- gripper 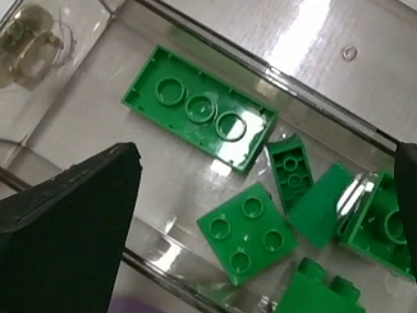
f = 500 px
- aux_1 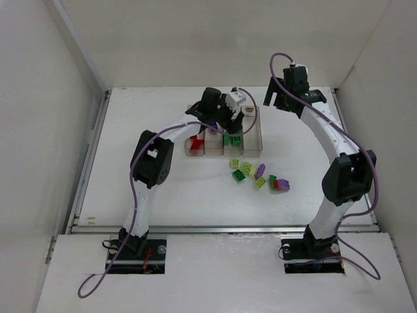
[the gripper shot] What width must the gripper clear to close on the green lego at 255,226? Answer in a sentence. The real width of the green lego at 255,226 is roughly 3.2 centimeters.
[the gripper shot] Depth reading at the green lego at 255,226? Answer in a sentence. In camera coordinates, the green lego at 255,226 has a depth of 20.9 centimeters.
